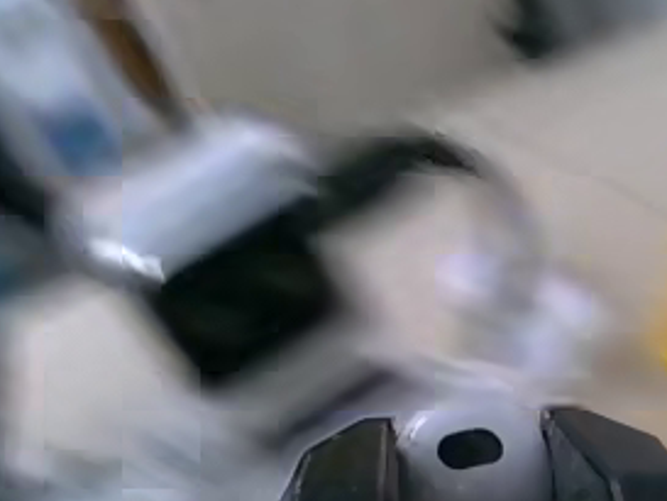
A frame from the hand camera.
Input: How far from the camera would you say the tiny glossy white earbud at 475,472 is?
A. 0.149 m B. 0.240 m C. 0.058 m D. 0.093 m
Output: D
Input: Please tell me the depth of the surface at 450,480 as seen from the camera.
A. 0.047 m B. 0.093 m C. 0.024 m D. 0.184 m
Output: B
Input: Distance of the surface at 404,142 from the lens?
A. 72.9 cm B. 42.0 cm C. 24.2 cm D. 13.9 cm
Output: C
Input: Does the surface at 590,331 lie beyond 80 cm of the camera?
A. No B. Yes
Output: A
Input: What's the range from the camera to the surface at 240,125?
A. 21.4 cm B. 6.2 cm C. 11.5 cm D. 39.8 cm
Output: A
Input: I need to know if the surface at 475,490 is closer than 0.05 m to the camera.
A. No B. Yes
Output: A
